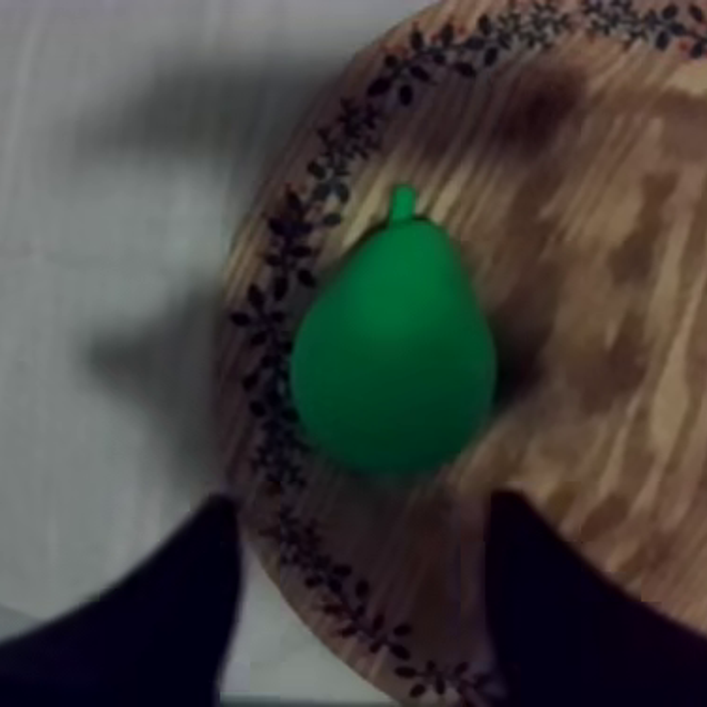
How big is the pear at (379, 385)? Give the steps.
Physical size ≈ 7.1 cm
Edge pixels: (328, 456), (465, 270)
Apparent size = √((465 − 328)² + (456 − 270)²) = 231 px
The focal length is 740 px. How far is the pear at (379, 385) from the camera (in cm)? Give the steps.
Depth = focal length × physical size / apparent size = 740 × 7.1 / 231 = 22.7 cm
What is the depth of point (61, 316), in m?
0.271
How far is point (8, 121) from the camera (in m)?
0.261
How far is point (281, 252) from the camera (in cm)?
25.2
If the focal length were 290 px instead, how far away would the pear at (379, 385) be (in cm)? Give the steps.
Depth = focal length × physical size / apparent size = 290 × 7.1 / 231 = 8.9 cm
